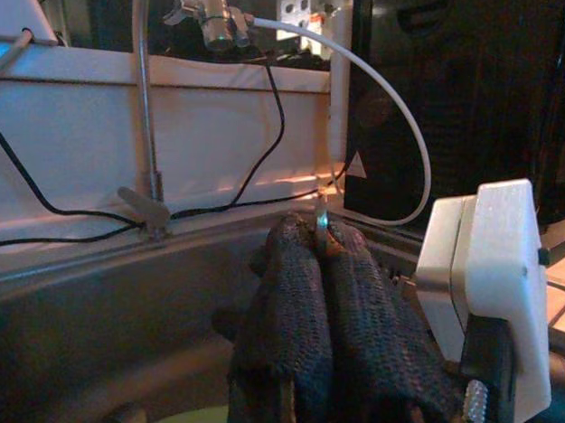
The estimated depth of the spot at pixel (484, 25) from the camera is 40.5 cm.
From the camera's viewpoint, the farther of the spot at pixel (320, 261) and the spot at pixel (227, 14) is the spot at pixel (227, 14).
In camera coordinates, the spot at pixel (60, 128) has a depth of 43.3 cm.
